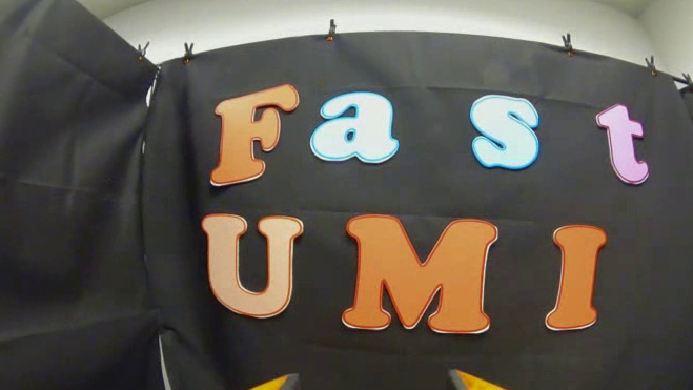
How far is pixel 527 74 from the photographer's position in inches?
32.80

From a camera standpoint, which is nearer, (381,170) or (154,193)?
(381,170)

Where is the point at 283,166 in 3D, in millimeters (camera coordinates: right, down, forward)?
(-171, -89, 897)

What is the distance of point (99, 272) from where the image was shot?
72.9 centimetres

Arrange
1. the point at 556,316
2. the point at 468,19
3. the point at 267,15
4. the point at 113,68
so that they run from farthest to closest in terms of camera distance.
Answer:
1. the point at 267,15
2. the point at 468,19
3. the point at 113,68
4. the point at 556,316

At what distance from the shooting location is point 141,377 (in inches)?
29.75

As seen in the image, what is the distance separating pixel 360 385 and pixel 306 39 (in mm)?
1181

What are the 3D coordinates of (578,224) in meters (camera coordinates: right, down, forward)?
(0.595, 0.068, 0.713)

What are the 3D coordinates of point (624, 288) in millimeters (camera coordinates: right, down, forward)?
(746, 260, 643)

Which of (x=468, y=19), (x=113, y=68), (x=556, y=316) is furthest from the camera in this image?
(x=468, y=19)

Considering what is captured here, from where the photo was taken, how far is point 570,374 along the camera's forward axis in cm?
62.1

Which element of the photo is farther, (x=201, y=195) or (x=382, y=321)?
(x=201, y=195)

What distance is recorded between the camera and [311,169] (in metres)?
0.877

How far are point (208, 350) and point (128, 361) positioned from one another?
27.7cm

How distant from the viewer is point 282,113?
0.939m

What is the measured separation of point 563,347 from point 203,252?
1065 mm

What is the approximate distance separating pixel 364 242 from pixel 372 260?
0.173ft

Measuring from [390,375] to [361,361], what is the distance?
88mm

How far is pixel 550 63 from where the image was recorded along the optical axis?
2.724ft

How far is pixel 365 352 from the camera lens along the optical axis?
0.748 m

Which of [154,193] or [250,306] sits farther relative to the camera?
[154,193]

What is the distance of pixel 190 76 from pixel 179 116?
17.3 centimetres

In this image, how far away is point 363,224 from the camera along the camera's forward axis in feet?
2.638
